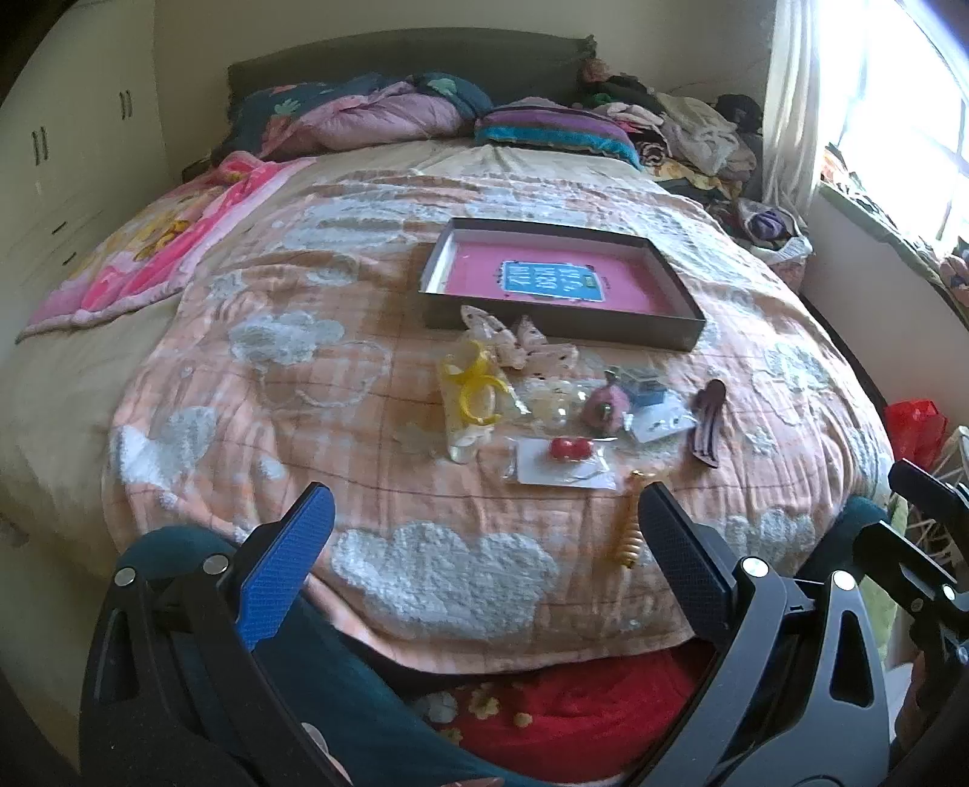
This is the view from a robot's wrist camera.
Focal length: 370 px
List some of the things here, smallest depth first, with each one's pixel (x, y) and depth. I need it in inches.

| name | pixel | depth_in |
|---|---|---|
| gold spiral hair tie | [631, 545] | 9.1 |
| yellow hair tie | [476, 384] | 10.6 |
| yellow hair tie | [479, 366] | 10.6 |
| pink plush keychain | [604, 410] | 11.0 |
| pink shallow box | [573, 283] | 17.3 |
| striped pillow | [530, 121] | 42.1 |
| clothes pile | [701, 152] | 51.3 |

